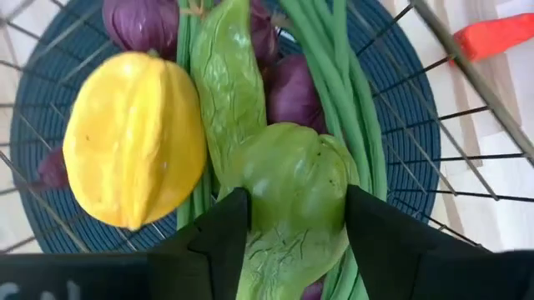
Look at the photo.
which one closer to gripper, the green pepper at pixel (291, 180) or the yellow pepper at pixel (133, 137)?
the green pepper
